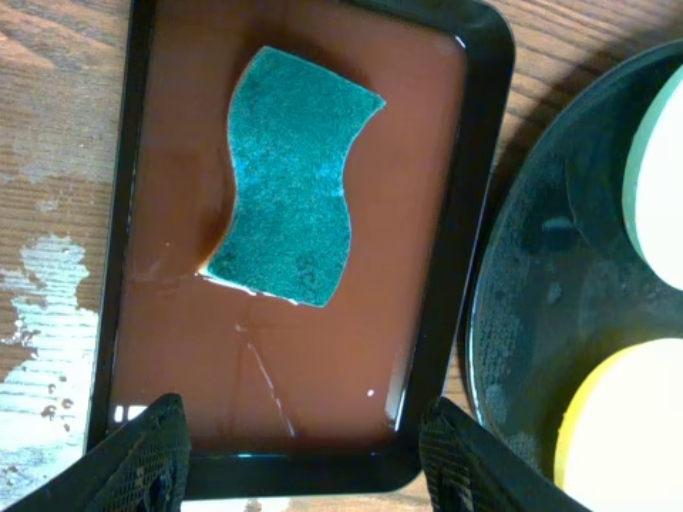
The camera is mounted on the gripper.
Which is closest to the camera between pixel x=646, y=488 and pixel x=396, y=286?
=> Pixel x=396, y=286.
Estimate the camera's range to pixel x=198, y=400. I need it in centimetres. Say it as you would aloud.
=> Twenty-six centimetres.
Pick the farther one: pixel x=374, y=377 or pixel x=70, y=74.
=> Pixel x=374, y=377.
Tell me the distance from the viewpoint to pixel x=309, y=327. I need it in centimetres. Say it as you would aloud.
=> Twenty-seven centimetres.
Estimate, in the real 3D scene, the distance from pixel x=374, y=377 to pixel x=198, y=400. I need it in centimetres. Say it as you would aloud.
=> Eleven centimetres.
